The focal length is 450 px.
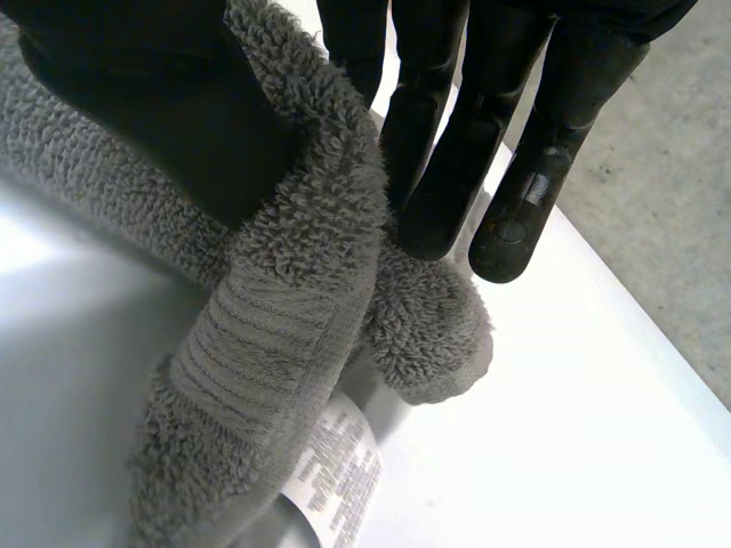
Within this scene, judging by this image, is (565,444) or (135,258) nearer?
(135,258)

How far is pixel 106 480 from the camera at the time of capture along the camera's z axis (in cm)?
11.9

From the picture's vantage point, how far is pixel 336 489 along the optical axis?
14.8 cm

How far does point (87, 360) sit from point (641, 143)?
0.65m

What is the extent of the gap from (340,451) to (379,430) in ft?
0.09

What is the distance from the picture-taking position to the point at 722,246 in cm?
54.5

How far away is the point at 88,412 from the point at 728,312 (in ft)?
2.25

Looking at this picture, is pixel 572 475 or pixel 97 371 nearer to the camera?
pixel 97 371

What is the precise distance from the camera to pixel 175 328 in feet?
0.49

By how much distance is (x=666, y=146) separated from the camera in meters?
0.56

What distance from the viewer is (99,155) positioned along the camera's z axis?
0.14 metres

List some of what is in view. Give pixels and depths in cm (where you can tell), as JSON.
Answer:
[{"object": "white care label", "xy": [337, 474], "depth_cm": 15.0}, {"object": "towel", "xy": [297, 263]}]

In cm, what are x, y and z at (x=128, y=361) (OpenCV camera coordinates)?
(-7.1, 2.8, 13.7)

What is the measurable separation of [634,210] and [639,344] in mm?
199

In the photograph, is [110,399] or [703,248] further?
[703,248]

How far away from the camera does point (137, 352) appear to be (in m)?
0.14

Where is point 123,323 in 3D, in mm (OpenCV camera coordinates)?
(-75, 17, 142)

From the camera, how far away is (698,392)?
0.53 meters
